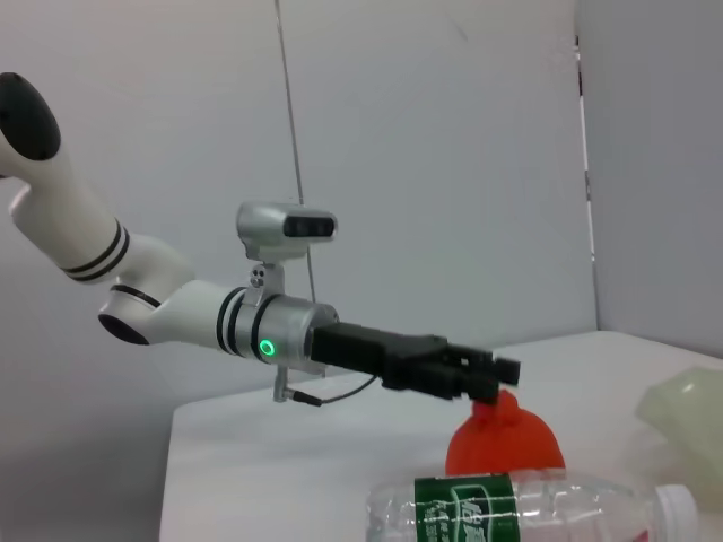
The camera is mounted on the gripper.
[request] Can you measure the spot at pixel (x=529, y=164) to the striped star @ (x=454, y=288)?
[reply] I can't find the striped star in this picture.
[request] Straight-line distance, the spot at pixel (x=250, y=145) to the spot at pixel (x=685, y=78)?
[reply] 51.5 centimetres.
[request] Point to the bottle.
[reply] (x=531, y=507)
